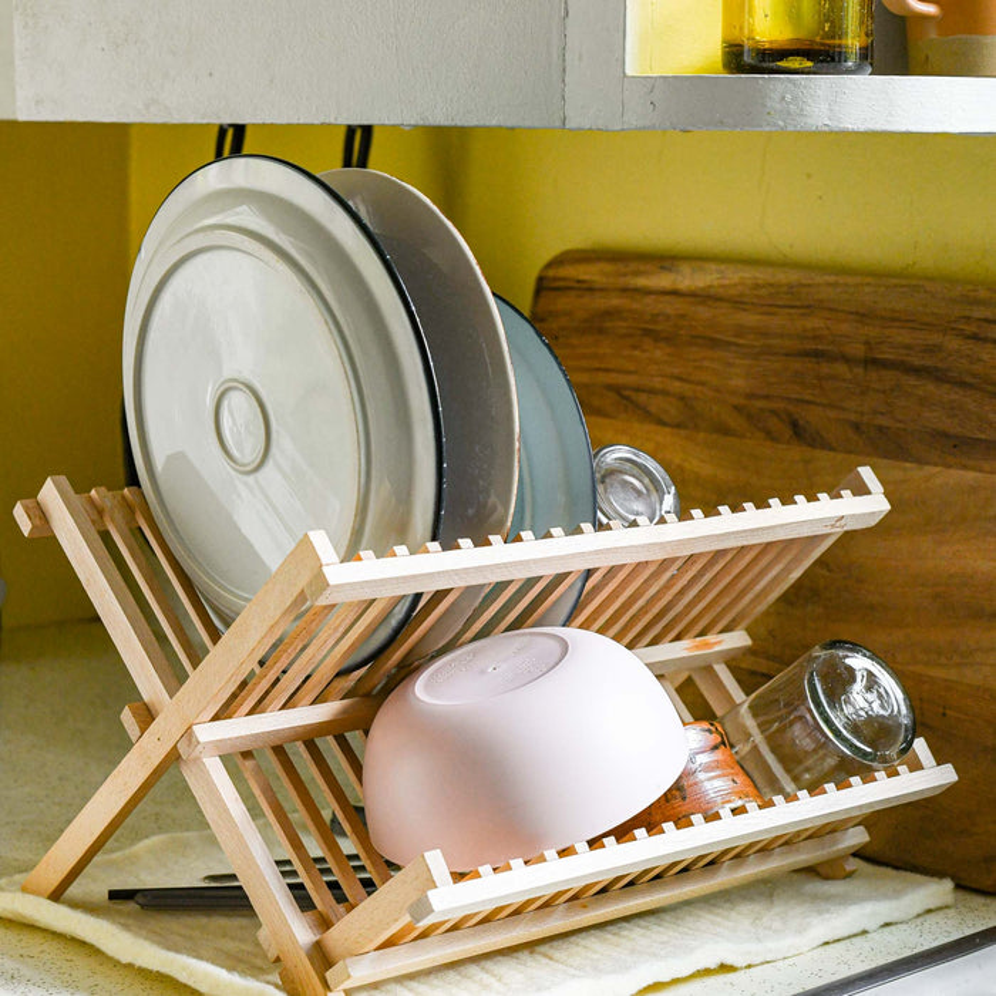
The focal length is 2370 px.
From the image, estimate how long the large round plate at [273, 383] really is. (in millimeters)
It measures roughly 262 millimeters.
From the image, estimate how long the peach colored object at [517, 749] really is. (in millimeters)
It measures roughly 152 millimeters.
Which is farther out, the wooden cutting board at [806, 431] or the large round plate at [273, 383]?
That's the wooden cutting board.
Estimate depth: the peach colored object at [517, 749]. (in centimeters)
Looks like 111.2 centimeters.
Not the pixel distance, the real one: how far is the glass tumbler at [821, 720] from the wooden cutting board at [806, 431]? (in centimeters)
Estimated: 22.4 centimeters.
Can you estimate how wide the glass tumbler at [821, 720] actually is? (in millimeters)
Best guess: 68 millimeters.
